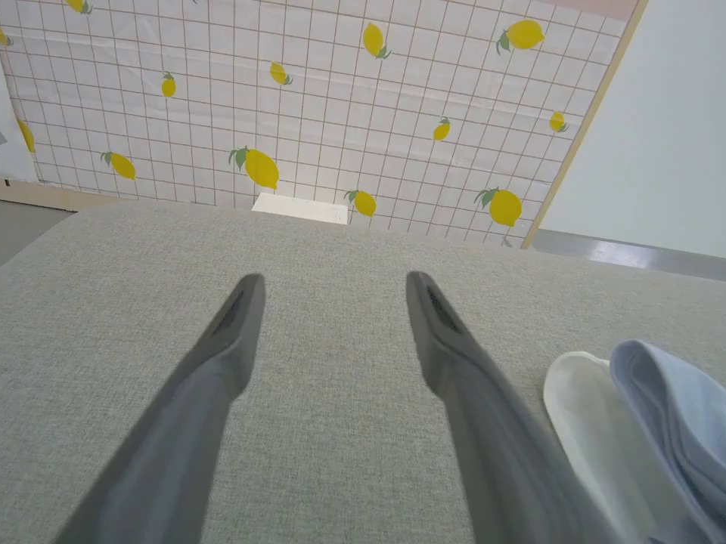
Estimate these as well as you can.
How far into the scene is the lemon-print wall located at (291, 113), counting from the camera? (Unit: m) Looks like 0.773 m.
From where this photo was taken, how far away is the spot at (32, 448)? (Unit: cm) 15.6 cm, roughly.
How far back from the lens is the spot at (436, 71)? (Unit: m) That's 0.740 m.
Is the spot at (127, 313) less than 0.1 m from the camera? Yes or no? No
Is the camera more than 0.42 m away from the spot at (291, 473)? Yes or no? No
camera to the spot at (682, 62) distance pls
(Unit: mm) 889 mm or so.
